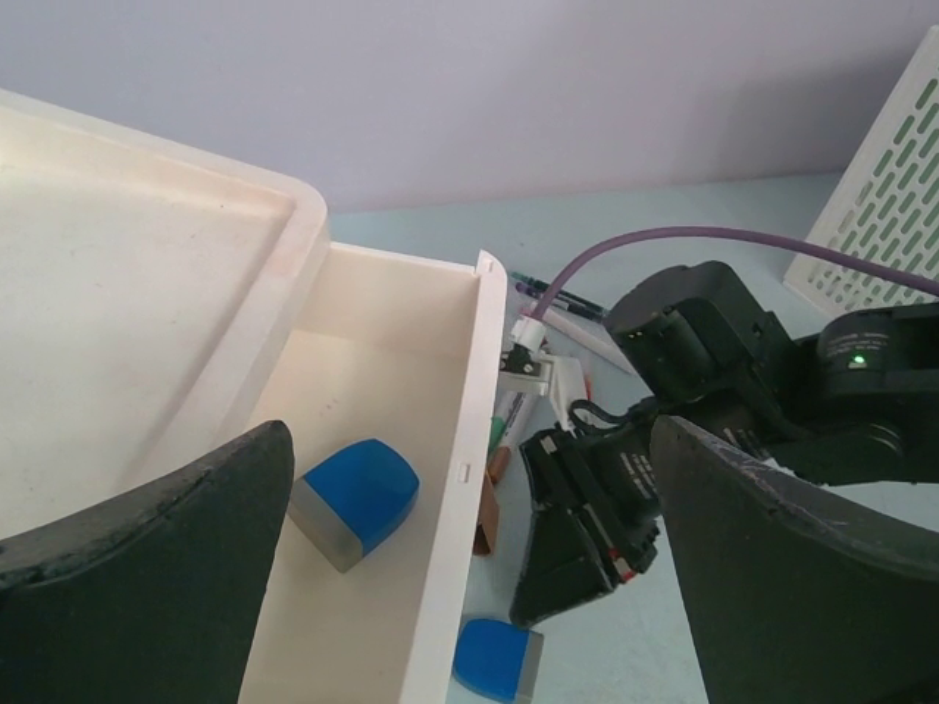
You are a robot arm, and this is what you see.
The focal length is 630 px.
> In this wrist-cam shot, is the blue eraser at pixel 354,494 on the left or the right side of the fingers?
left
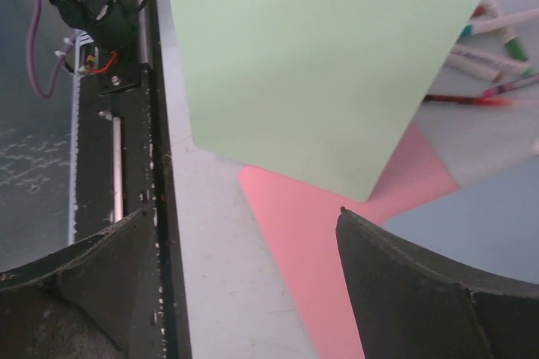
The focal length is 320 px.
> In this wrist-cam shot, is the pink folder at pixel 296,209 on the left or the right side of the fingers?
right
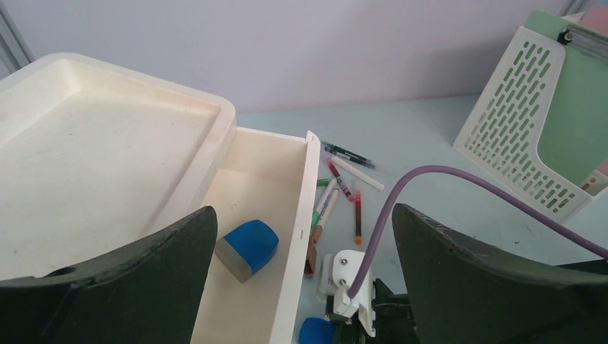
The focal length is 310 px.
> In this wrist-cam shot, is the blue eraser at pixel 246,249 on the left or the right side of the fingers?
left
